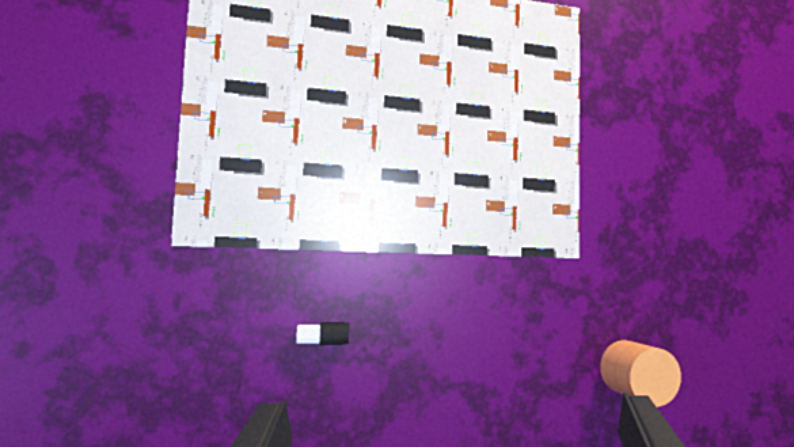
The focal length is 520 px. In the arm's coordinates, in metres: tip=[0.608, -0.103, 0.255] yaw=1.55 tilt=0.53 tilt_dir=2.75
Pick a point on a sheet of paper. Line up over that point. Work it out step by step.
Sheet of paper: at (375, 116)
Where the gripper would land: (385, 325)
Offset right in the picture ≈ -0.007 m
Offset up in the picture ≈ 0.154 m
Picture right, in the arm's axes = (cos(yaw), sin(yaw)) = (cos(1.55), sin(1.55)) = (0.021, 1.000)
Picture up, in the arm's axes = (-sin(yaw), cos(yaw)) = (-1.000, 0.021)
Move = offset right * picture right + offset up * picture up = -0.007 * (0.021, 1.000) + 0.154 * (-1.000, 0.021) = (-0.154, -0.004) m
Goal = tip + move = (0.608, -0.103) + (-0.154, -0.004) = (0.454, -0.107) m
Length of the move = sqrt((-0.154)^2 + (-0.004)^2) = 0.154 m
Lined up before moving (within 0.02 m)? 0.154 >= 0.02, so no
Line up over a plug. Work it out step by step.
Plug: at (323, 333)
Where the gripper would land: (385, 325)
Offset right in the picture ≈ -0.043 m
Offset up in the picture ≈ -0.003 m
Picture right, in the arm's axes = (cos(yaw), sin(yaw)) = (cos(1.55), sin(1.55)) = (0.021, 1.000)
Picture up, in the arm's axes = (-sin(yaw), cos(yaw)) = (-1.000, 0.021)
Move = offset right * picture right + offset up * picture up = -0.043 * (0.021, 1.000) + (-0.003) * (-1.000, 0.021) = (0.002, -0.043) m
Goal = tip + move = (0.608, -0.103) + (0.002, -0.043) = (0.610, -0.146) m
Length of the move = sqrt(0.002^2 + (-0.043)^2) = 0.043 m
Lined up before moving (within 0.02 m)? 0.043 >= 0.02, so no
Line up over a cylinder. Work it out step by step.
Cylinder: at (641, 371)
Where the gripper would land: (385, 325)
Offset right in the picture ≈ 0.179 m
Offset up in the picture ≈ -0.037 m
Picture right, in the arm's axes = (cos(yaw), sin(yaw)) = (cos(1.55), sin(1.55)) = (0.021, 1.000)
Picture up, in the arm's axes = (-sin(yaw), cos(yaw)) = (-1.000, 0.021)
Move = offset right * picture right + offset up * picture up = 0.179 * (0.021, 1.000) + (-0.037) * (-1.000, 0.021) = (0.041, 0.178) m
Goal = tip + move = (0.608, -0.103) + (0.041, 0.178) = (0.649, 0.075) m
Length of the move = sqrt(0.041^2 + 0.178^2) = 0.183 m
Lined up before moving (within 0.02 m)? 0.183 >= 0.02, so no
